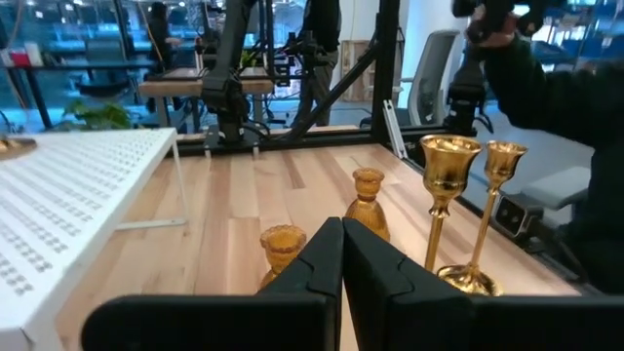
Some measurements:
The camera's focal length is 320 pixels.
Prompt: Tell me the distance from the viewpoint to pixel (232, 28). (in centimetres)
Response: In this image, the depth of pixel (232, 28) is roughly 66.6 cm.

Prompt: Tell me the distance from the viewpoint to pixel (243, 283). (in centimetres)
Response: In this image, the depth of pixel (243, 283) is roughly 37.6 cm.

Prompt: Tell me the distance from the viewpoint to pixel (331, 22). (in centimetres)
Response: In this image, the depth of pixel (331, 22) is roughly 277.5 cm.

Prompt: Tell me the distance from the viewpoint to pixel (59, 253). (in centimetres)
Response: In this image, the depth of pixel (59, 253) is roughly 18.4 cm.

